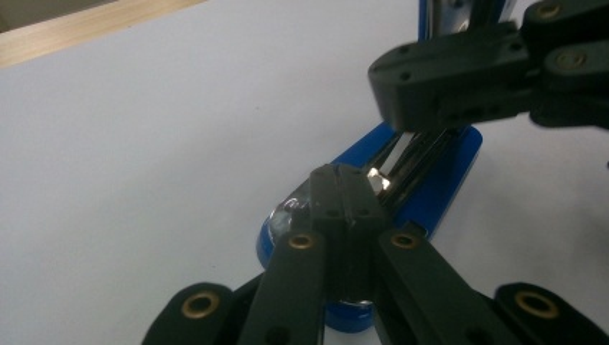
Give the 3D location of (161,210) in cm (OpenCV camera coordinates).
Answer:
(-6.5, 1.7, 14.1)

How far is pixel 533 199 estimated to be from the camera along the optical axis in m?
0.161

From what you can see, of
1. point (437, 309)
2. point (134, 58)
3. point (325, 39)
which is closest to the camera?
point (437, 309)

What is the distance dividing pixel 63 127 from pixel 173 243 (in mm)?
101

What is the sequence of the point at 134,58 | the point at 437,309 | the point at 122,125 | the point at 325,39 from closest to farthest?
the point at 437,309 → the point at 122,125 → the point at 134,58 → the point at 325,39

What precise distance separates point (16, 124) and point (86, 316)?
124 mm

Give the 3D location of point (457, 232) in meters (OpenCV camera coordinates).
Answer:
(0.071, 0.028, 0.145)

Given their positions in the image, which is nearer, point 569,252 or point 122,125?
point 569,252

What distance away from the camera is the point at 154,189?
5.82 inches

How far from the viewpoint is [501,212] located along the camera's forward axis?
6.05 inches

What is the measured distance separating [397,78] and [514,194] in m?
0.118

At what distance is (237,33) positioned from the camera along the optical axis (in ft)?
0.807

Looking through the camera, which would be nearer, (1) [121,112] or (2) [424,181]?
(2) [424,181]

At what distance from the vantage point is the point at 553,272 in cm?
13.5

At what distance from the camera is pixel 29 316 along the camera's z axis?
110 millimetres

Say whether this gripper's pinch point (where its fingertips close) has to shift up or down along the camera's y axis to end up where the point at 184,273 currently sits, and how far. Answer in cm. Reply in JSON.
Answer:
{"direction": "down", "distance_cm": 3.3}

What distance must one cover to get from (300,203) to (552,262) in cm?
12.0

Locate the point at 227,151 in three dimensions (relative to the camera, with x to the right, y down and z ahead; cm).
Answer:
(-4.1, -1.1, 16.6)

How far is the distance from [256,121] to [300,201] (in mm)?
88

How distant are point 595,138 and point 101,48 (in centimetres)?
33.5

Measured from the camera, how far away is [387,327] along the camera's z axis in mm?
69

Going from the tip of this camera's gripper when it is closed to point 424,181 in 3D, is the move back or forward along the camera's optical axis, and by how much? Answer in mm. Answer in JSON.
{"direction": "forward", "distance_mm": 28}

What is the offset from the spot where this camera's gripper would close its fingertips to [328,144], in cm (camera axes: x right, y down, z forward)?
(0.4, -2.3, 6.2)

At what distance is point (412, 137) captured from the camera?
0.458ft

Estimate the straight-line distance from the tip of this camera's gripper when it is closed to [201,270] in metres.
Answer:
0.061

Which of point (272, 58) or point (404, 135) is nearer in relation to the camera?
point (404, 135)

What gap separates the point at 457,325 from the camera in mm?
48
